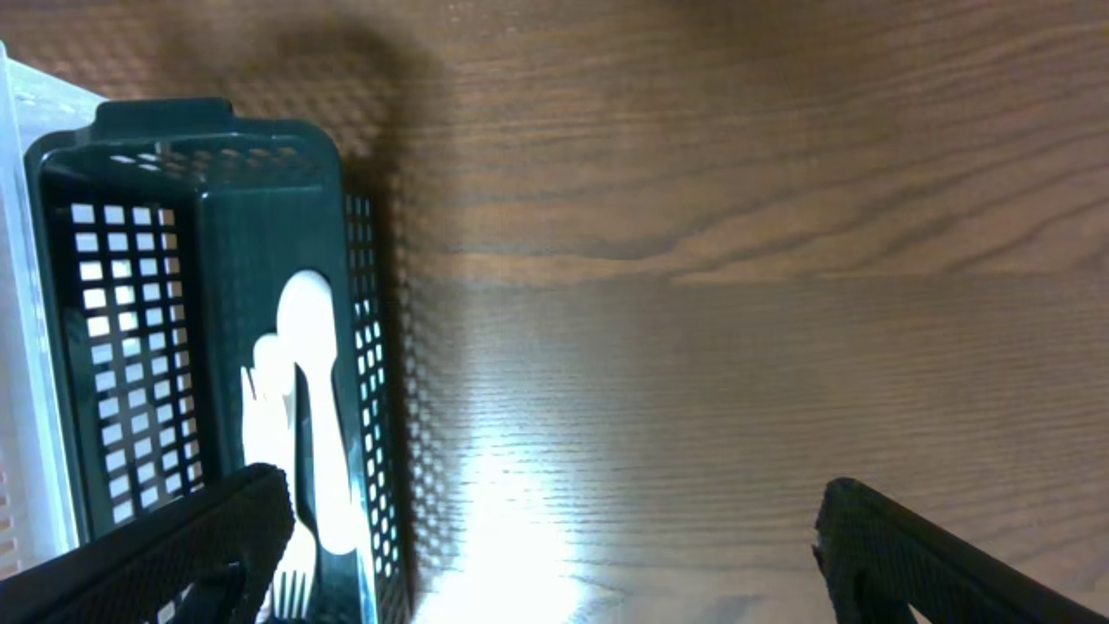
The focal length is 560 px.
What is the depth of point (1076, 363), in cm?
29.5
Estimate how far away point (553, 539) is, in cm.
32.1
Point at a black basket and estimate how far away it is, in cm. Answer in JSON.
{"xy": [191, 205], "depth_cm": 29.5}
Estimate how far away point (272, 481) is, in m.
0.10
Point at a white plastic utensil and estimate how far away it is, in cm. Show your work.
Location: (305, 312)
Opposite edges: (300, 273), (333, 553)
Apparent size = sqrt((333 - 300)**2 + (553 - 273)**2) = 282 px
Actual size ~ 15.8 cm
Distance = focal length * actual size / apparent size = 560 * 15.8 / 282 = 31.4 cm
